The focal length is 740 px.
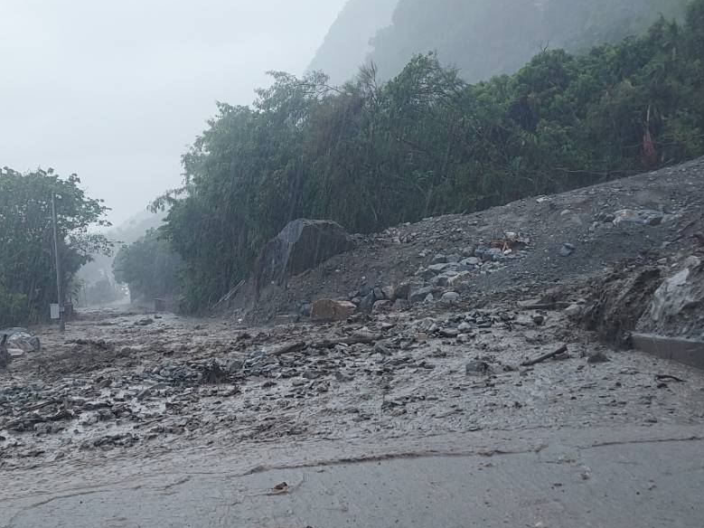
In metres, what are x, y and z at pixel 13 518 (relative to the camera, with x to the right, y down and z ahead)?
(-1.81, 1.36, 4.05)

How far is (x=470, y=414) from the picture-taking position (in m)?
5.56

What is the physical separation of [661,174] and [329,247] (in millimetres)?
8262

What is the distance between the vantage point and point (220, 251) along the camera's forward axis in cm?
2783

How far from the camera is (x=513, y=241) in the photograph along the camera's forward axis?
50.5 ft

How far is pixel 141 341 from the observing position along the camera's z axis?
51.1ft

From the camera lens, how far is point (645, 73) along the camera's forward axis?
22405mm

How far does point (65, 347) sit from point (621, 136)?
16377 mm

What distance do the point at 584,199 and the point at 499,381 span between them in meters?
11.0

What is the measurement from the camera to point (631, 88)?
2183 cm

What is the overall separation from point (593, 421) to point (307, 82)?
24.0m

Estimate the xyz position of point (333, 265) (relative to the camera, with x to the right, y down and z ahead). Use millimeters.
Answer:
(-449, 31, 18042)

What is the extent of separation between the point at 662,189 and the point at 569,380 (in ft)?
37.6

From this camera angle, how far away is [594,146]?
72.9ft

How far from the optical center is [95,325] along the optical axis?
84.6 feet

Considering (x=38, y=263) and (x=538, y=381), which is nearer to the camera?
(x=538, y=381)

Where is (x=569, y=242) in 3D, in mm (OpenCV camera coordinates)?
(4264, -417, 14401)

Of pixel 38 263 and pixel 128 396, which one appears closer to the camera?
pixel 128 396

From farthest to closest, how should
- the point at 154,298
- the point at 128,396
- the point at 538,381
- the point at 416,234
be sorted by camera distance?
the point at 154,298 → the point at 416,234 → the point at 128,396 → the point at 538,381

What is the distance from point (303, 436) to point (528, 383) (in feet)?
6.53

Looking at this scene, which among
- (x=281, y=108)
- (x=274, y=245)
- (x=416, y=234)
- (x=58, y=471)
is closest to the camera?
(x=58, y=471)

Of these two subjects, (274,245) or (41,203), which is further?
(41,203)

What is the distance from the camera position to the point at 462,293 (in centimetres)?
1352
